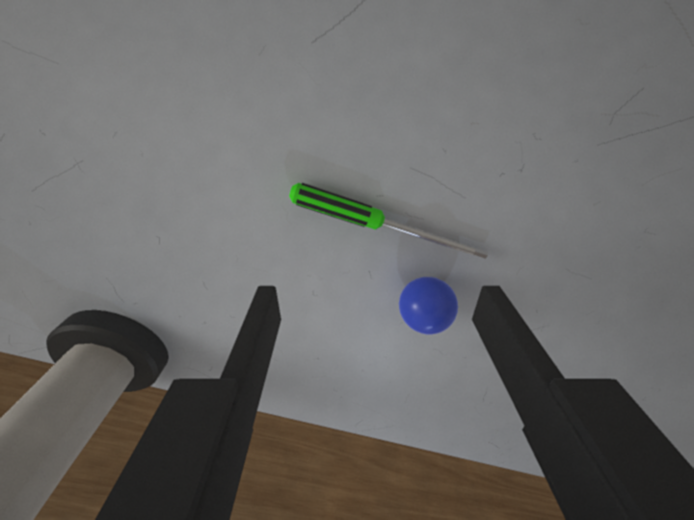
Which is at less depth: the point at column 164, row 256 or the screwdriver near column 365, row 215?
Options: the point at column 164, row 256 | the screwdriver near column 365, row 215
the screwdriver near column 365, row 215
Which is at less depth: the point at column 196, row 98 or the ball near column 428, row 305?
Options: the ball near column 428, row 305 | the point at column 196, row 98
the point at column 196, row 98
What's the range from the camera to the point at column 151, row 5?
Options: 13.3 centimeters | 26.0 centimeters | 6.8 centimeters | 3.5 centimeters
13.3 centimeters
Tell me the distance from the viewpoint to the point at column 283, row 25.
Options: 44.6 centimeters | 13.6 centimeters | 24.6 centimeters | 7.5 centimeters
13.6 centimeters
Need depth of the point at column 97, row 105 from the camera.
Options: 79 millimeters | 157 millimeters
157 millimeters
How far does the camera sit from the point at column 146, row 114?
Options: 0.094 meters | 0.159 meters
0.159 meters
